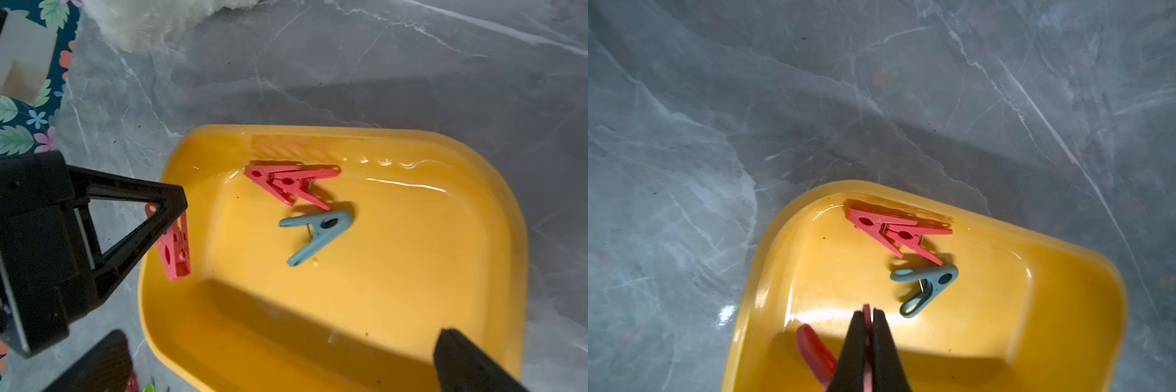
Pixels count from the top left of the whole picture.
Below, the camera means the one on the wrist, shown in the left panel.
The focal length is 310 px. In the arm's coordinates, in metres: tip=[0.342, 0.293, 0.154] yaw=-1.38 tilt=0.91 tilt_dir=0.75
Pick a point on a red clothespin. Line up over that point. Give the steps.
Red clothespin: pixel (175, 248)
Where the gripper would land: (393, 303)
Gap right in the picture ≈ -0.130 m
Gap up in the picture ≈ 0.031 m
Picture right, in the arm's axes = (cos(yaw), sin(yaw)) = (cos(-1.38), sin(-1.38)) = (0.190, -0.982)
Picture up, in the arm's axes = (-sin(yaw), cos(yaw)) = (0.982, 0.190)
Move = gap right * picture right + gap up * picture up = -0.130 * (0.190, -0.982) + 0.031 * (0.982, 0.190) = (0.006, 0.134) m
Goal = tip + move = (0.342, 0.293) + (0.006, 0.134) = (0.348, 0.427) m
Length of the move = sqrt(0.006^2 + 0.134^2) = 0.134 m
Lined up already (within 0.02 m)? 0.134 >= 0.02, so no
